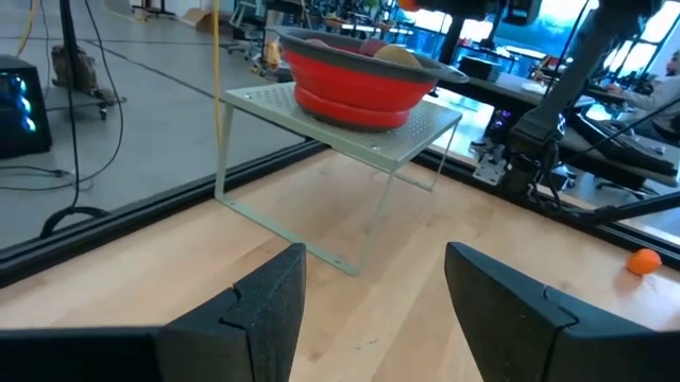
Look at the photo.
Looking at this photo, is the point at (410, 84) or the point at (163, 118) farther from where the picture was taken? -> The point at (163, 118).
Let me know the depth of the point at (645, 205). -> 58.1 centimetres.
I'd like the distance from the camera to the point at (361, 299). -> 37.3 centimetres.
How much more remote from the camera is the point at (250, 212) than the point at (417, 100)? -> 9.2 centimetres.
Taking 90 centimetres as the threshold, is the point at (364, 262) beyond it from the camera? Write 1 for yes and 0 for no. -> 0
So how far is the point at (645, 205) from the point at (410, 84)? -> 52.8 centimetres.
